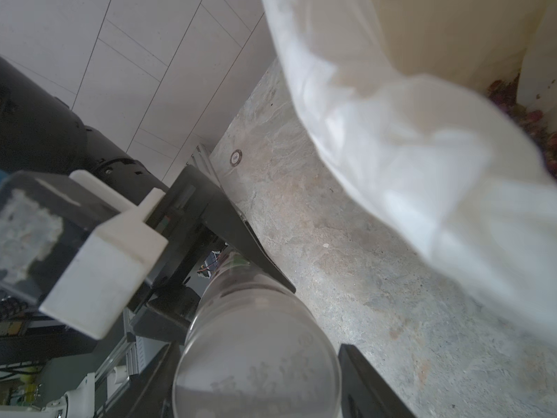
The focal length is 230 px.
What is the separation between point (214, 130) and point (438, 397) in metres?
0.72

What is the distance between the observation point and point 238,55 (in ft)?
2.01

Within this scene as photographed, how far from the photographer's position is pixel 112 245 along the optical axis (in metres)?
0.07

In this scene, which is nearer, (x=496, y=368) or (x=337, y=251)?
(x=496, y=368)

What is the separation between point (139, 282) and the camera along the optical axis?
2.87 inches

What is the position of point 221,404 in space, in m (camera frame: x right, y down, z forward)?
(-0.019, 0.059, 0.072)

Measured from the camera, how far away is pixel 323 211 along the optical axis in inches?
15.68

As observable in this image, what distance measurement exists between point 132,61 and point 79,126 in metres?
0.50

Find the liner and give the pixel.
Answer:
[405,162]

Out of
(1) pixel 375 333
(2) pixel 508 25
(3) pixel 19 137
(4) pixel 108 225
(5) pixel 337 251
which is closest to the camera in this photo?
(4) pixel 108 225

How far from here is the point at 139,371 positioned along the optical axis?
60.9 centimetres

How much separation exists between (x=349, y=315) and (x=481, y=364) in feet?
0.44

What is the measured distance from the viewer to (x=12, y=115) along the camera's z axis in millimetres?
109

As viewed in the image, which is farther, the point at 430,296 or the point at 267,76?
the point at 267,76

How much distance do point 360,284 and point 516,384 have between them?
0.16 m

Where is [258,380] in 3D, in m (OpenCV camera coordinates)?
(-0.007, 0.053, 0.074)

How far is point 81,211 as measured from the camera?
0.07 metres

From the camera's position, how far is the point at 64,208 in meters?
0.07
